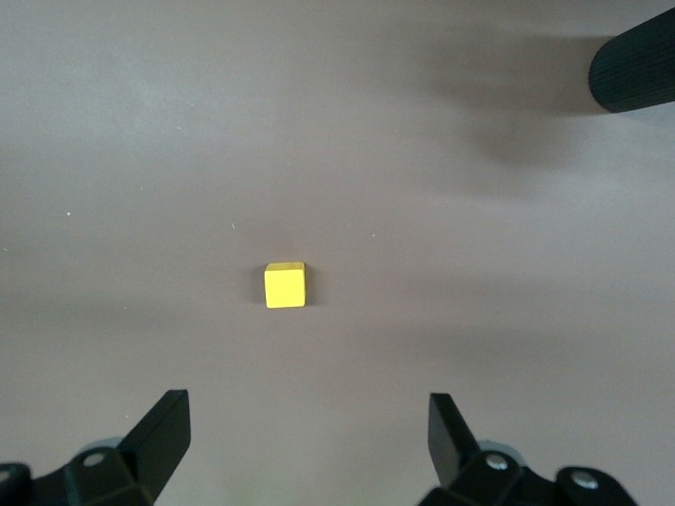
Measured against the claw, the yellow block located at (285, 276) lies left.
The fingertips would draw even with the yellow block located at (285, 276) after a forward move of 356 mm.
